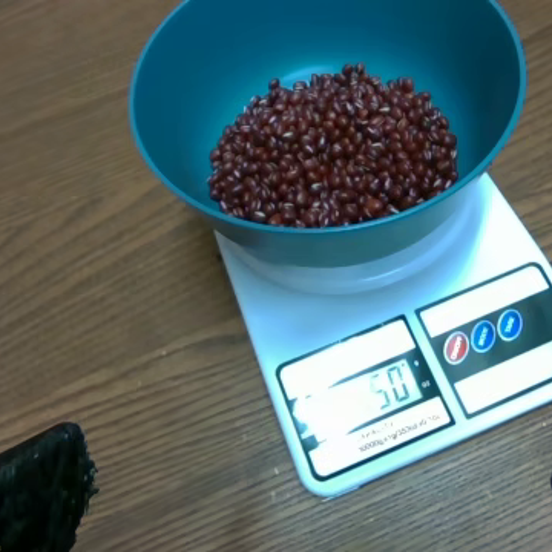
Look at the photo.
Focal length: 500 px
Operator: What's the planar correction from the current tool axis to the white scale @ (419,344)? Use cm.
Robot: 4.1 cm right; 6.1 cm down
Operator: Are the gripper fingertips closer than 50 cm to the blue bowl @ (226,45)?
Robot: yes
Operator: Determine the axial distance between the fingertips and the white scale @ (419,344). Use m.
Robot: 0.129 m
